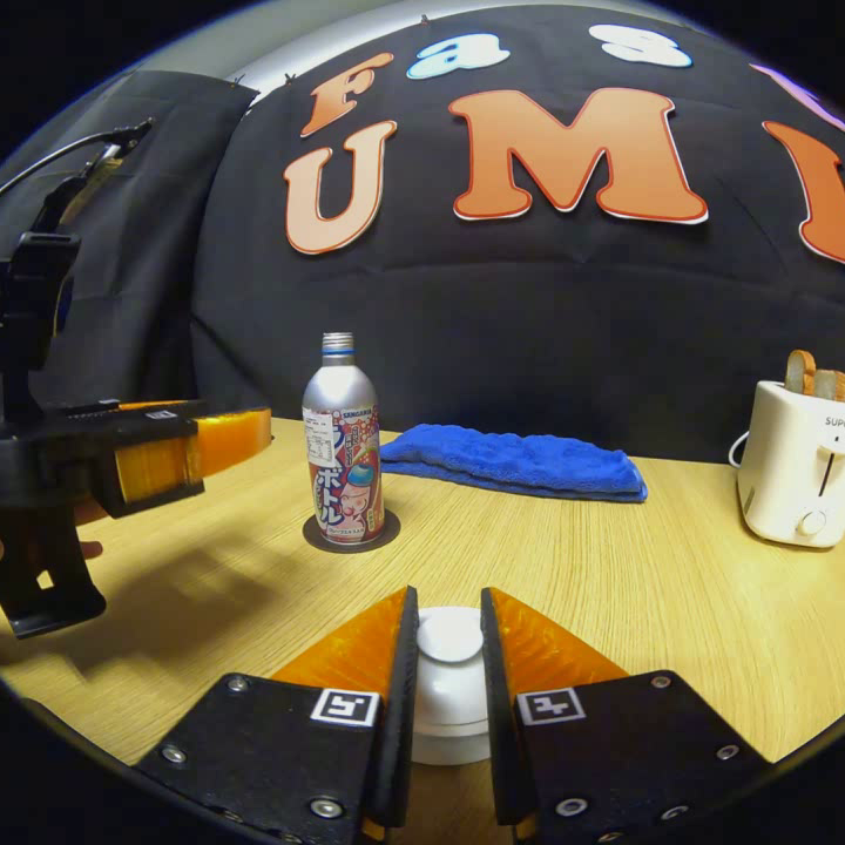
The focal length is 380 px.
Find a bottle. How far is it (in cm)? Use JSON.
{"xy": [339, 403], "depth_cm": 27.5}
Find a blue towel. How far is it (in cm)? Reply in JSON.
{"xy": [538, 465], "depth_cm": 45.3}
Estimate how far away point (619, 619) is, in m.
0.22
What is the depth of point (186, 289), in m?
0.77
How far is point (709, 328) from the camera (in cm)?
40.3
